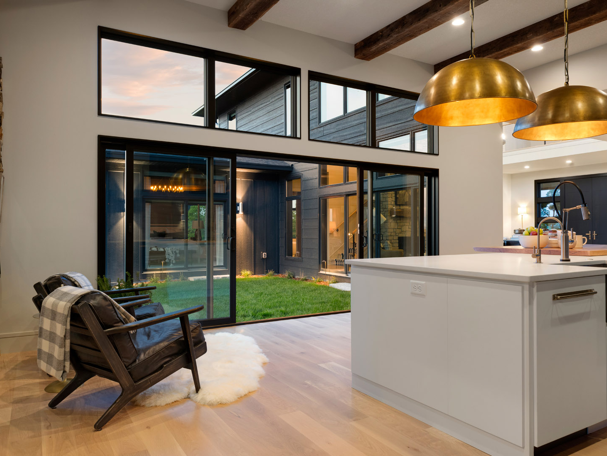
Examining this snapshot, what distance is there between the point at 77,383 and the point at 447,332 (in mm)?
2136

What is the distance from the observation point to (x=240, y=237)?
10.4 metres

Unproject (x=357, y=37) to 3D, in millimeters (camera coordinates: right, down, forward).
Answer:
(662, -2338, 5299)

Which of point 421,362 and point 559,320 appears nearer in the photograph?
point 559,320

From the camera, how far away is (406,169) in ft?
19.5

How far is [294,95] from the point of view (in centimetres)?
520

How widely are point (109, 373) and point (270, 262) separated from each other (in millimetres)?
8301

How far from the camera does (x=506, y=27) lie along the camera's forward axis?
5037 millimetres

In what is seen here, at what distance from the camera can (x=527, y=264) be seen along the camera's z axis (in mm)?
2476

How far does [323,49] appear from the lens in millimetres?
5308

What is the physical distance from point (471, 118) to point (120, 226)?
3306mm

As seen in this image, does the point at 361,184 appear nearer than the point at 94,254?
No

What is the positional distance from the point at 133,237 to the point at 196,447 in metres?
2.61

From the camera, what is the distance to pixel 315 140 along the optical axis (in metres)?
5.19

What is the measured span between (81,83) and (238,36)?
1.70 meters

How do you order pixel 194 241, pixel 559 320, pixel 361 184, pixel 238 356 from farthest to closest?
pixel 361 184 > pixel 194 241 > pixel 238 356 > pixel 559 320

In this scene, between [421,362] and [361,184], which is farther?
[361,184]

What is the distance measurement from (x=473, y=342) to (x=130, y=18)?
4182 millimetres

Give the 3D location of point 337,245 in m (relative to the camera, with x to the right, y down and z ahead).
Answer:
(0.79, 0.41, 9.89)

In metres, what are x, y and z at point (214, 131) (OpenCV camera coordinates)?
(-0.94, -1.02, 4.60)

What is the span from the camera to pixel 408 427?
2276 millimetres

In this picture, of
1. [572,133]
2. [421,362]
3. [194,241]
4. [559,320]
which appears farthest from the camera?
[194,241]

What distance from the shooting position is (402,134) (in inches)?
237
